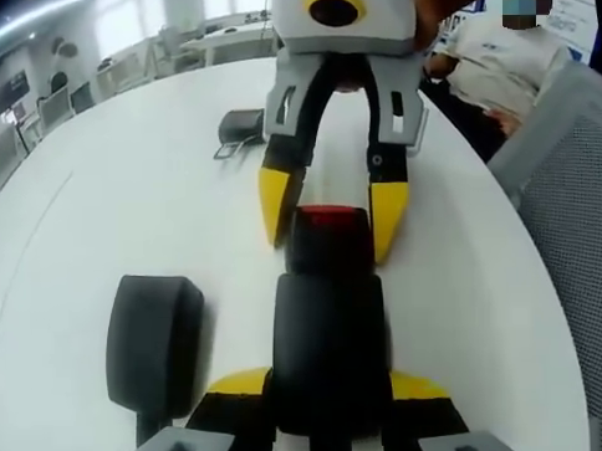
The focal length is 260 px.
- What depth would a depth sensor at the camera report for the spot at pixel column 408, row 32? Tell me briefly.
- Depth: 11.1 centimetres.
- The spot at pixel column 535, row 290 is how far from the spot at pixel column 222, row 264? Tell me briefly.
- roughly 22.4 centimetres
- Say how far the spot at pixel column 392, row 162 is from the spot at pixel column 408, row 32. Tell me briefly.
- It comes to 8.0 centimetres.
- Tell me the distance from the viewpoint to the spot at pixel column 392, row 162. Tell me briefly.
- It's 14.2 centimetres away.
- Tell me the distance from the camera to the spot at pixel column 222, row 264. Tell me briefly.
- Its depth is about 16.1 centimetres.
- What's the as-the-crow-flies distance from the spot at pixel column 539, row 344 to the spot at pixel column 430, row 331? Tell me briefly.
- Approximately 8.7 centimetres.
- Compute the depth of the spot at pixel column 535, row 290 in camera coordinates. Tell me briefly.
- Somewhere near 13.4 centimetres.
